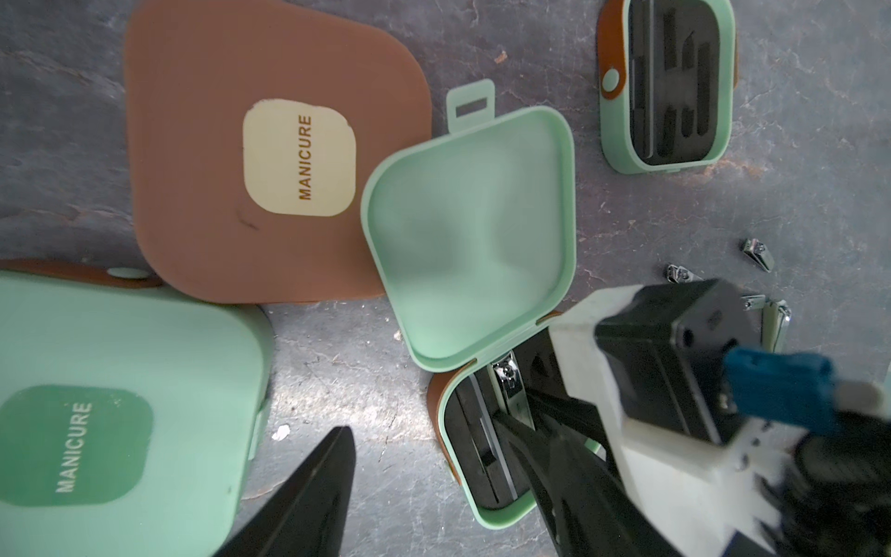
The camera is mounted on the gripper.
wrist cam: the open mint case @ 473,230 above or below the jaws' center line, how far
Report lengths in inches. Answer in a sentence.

Viewed through the wrist-mounted camera, the open mint case @ 473,230 is displaced vertically from the gripper's boresight by 1.3 inches up.

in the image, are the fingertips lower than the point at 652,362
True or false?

True.

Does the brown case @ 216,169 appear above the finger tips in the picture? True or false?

True.

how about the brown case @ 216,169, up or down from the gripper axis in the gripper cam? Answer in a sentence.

For the fingers to point right at the brown case @ 216,169, the wrist-cam view says move up.

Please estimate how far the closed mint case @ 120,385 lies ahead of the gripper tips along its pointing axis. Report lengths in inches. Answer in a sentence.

For the fingertips to be even with the closed mint case @ 120,385, the arm must advance 0.7 inches.

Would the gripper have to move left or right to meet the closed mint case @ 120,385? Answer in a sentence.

To center on the closed mint case @ 120,385, the arm must translate left.

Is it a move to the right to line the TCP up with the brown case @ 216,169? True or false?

False.

